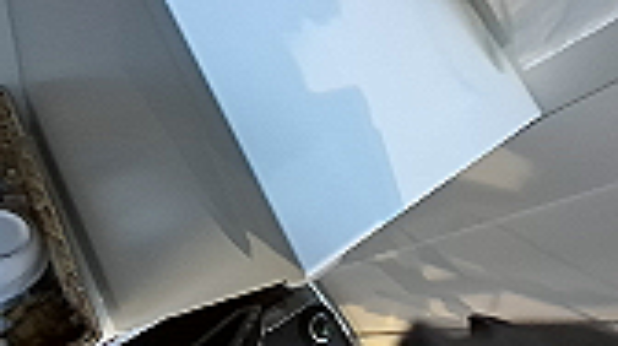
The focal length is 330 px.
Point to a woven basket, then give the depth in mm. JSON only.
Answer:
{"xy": [42, 277], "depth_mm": 594}

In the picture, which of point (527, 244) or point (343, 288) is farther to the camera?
point (343, 288)

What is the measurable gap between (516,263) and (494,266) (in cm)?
3.4

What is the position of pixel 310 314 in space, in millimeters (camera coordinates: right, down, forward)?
(13, 285, 708)

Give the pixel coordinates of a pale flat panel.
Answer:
[347, 119]

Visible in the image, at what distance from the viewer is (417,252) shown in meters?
0.605

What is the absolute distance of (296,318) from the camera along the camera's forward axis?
694 millimetres

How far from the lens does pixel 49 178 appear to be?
0.590 metres

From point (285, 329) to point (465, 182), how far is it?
450 mm

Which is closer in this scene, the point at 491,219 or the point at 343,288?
the point at 491,219

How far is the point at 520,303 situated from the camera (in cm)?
52.8

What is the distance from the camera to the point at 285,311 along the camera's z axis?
2.373 feet

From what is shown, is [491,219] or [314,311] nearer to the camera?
[491,219]

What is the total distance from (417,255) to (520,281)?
16.2cm

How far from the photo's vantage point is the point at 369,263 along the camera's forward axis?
2.293ft

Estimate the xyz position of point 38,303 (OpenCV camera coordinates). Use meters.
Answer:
(-0.459, 0.210, 0.565)

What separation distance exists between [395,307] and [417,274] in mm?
128

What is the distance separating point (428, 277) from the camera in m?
0.618

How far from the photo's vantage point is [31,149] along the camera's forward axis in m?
0.554
